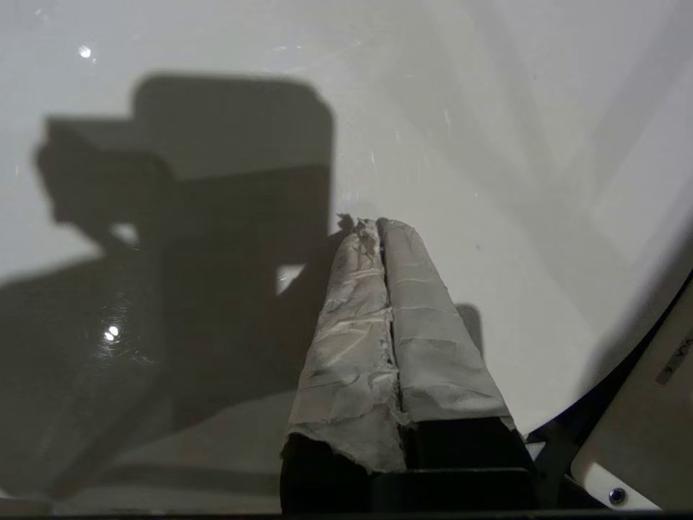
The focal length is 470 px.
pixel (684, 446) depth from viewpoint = 25.7 cm
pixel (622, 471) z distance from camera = 28.2 cm
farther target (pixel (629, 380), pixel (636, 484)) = pixel (629, 380)
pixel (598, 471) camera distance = 29.3 cm
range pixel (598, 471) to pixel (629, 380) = 6.4 cm
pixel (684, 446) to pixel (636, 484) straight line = 3.5 cm
